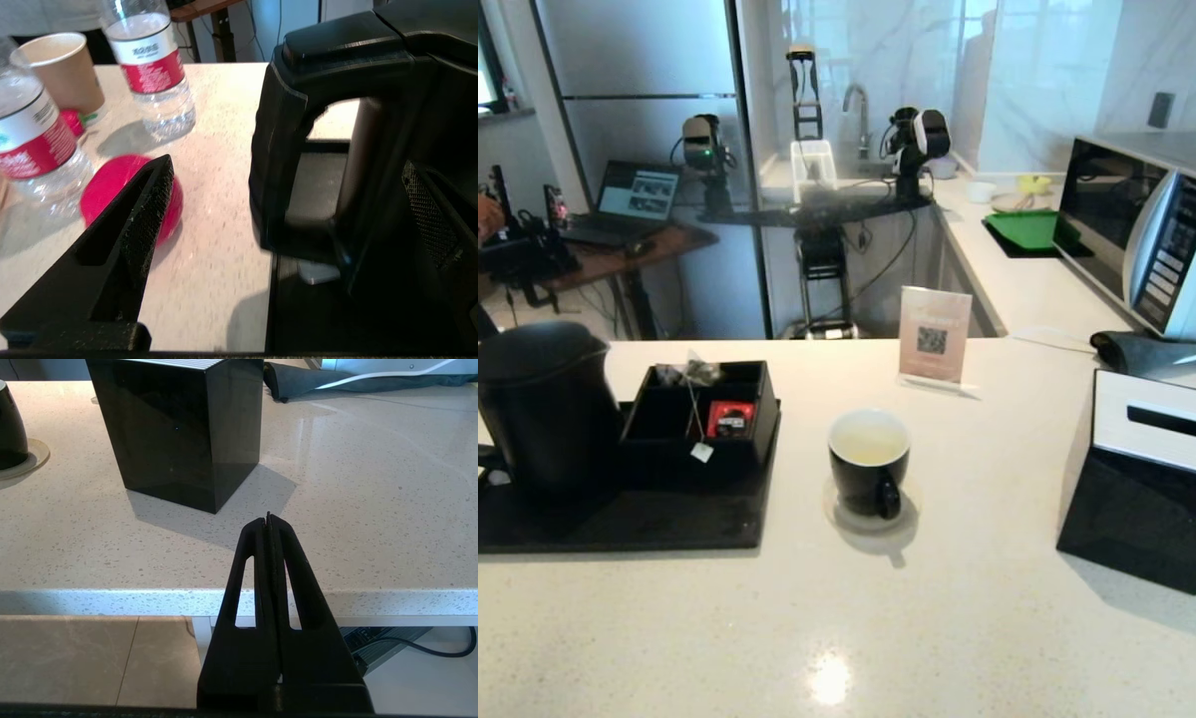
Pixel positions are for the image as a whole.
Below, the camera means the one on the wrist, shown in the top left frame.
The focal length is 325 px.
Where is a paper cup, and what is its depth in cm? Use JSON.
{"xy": [60, 69], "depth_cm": 35.5}
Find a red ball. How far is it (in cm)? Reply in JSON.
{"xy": [112, 174], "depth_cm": 24.6}
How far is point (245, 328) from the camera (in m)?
0.232
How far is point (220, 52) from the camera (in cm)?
129.7
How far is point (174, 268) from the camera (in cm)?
26.7
